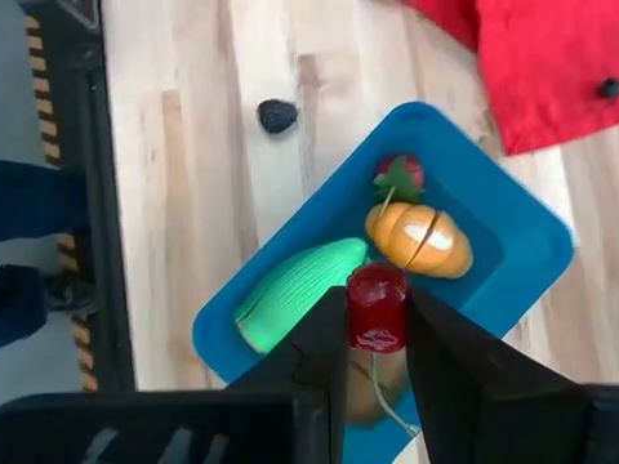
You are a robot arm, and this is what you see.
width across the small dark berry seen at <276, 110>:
3 cm
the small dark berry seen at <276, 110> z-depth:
28 cm
